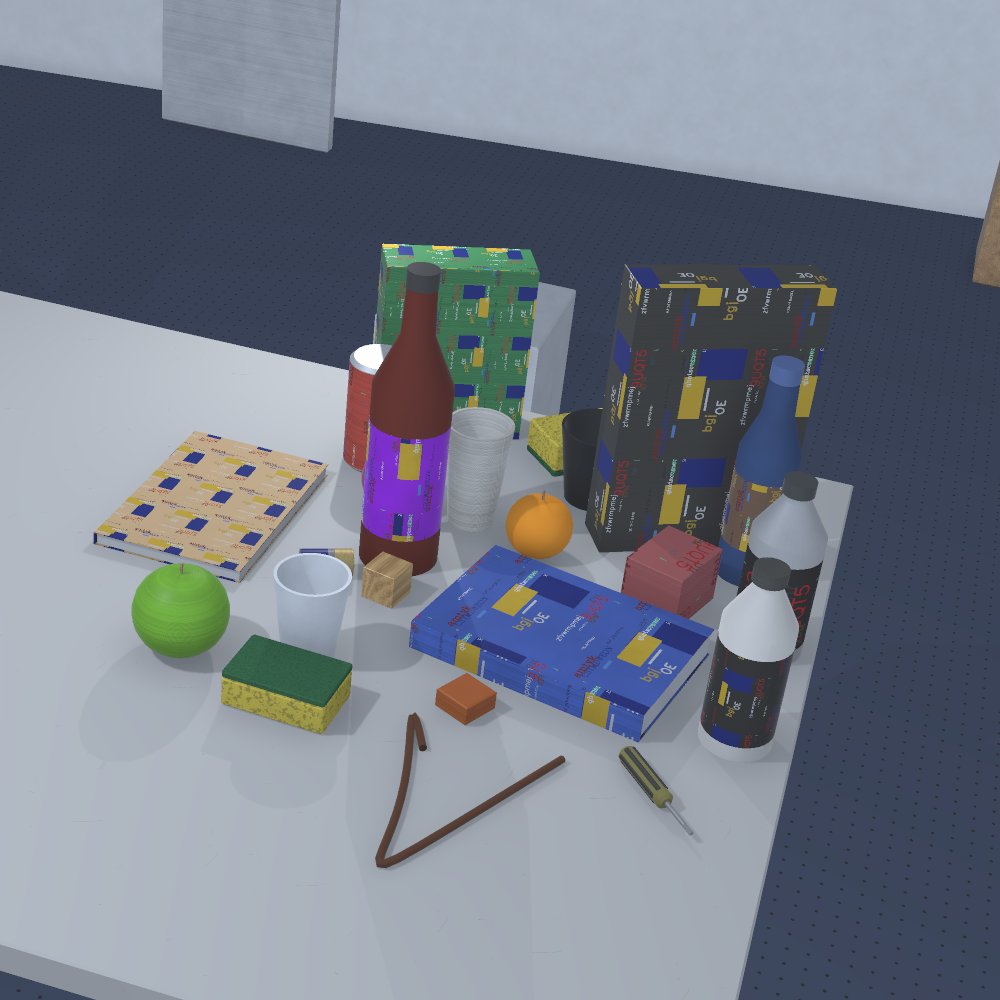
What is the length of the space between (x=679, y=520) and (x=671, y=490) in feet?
0.124

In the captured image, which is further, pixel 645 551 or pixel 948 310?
pixel 948 310

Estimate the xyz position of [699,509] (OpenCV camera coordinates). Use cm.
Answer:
(19.7, 0.9, 176.0)

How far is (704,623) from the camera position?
1.675 meters

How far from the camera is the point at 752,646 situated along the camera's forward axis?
4.733 ft

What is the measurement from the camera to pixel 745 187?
16.544 ft

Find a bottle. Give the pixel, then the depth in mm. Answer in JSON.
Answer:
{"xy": [409, 434], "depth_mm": 1607}

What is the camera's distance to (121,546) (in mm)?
1674

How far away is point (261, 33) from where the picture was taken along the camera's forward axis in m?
4.809

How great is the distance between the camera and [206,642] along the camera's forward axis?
151.8 cm

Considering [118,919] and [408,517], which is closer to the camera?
[118,919]

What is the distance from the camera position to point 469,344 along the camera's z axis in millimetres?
1869

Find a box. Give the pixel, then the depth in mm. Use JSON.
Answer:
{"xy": [695, 389], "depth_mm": 1684}

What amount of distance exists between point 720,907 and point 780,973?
1164 mm

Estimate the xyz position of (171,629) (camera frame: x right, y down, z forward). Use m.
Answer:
(-0.276, 0.109, 1.499)

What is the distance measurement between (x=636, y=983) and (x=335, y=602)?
42.3 centimetres

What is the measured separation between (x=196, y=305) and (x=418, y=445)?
2.517 meters

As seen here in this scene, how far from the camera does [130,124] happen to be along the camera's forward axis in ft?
16.255

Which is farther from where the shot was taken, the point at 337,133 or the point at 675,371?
the point at 337,133
